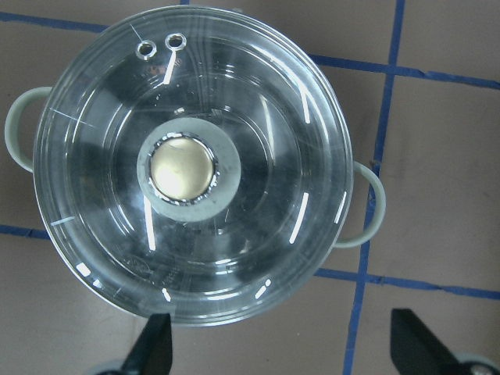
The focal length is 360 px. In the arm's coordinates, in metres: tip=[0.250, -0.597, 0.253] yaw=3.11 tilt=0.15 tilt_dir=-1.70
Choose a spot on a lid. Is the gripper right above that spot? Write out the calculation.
Lid: at (193, 159)
Spot straight below the gripper: (260, 245)
Error right in the picture ≈ -0.044 m
Error up in the picture ≈ 0.078 m
Picture right, in the arm's axes = (cos(yaw), sin(yaw)) = (cos(3.11), sin(3.11)) = (-1.000, 0.032)
Picture up, in the arm's axes = (-sin(yaw), cos(yaw)) = (-0.032, -1.000)
Move = error right × picture right + error up × picture up = -0.044 × (-1.000, 0.032) + 0.078 × (-0.032, -1.000) = (0.042, -0.079) m
New position = tip + move = (0.250, -0.597) + (0.042, -0.079) = (0.292, -0.676) m
Length of the move = √(0.042² + (-0.079)²) = 0.089 m
Lined up (within 0.02 m)? 0.089 ≥ 0.02, so no
